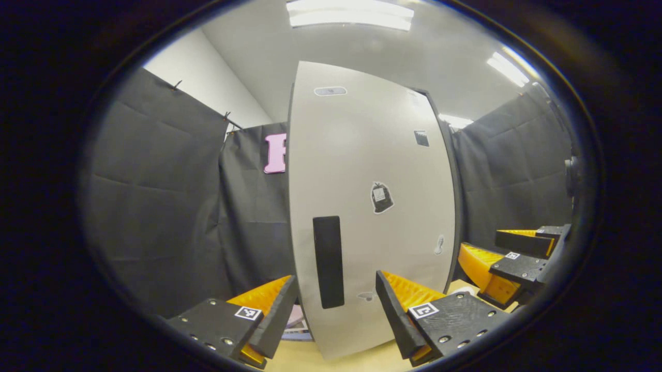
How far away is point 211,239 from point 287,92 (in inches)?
93.41

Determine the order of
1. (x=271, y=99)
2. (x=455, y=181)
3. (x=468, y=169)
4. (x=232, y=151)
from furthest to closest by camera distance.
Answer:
(x=271, y=99) → (x=232, y=151) → (x=468, y=169) → (x=455, y=181)

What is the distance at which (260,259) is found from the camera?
83.3 centimetres

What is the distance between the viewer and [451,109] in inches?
86.10

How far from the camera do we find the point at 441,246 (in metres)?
0.267

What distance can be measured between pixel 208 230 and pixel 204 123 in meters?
0.800

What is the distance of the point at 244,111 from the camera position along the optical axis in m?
1.722

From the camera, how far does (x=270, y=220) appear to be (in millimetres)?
915

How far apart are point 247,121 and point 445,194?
226.2 cm

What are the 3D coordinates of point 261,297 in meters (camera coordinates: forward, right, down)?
(0.085, -0.049, 0.088)

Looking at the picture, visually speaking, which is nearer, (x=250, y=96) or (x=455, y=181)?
(x=455, y=181)

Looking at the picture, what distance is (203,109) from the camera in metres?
0.766

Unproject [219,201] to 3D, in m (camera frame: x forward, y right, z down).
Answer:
(0.890, -0.723, 0.092)

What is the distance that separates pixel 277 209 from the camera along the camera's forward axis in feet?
3.100

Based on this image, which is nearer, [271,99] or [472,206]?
[472,206]

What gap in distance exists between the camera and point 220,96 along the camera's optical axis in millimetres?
1201

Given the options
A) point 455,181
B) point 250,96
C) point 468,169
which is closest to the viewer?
point 455,181

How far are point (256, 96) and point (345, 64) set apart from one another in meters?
1.437

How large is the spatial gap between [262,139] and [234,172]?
34.5 centimetres

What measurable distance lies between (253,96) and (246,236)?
2.336 meters

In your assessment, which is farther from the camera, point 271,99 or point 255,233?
point 271,99

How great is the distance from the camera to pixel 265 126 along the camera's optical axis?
3.656ft

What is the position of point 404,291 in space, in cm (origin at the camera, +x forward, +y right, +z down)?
(8.8, 5.3, 8.4)
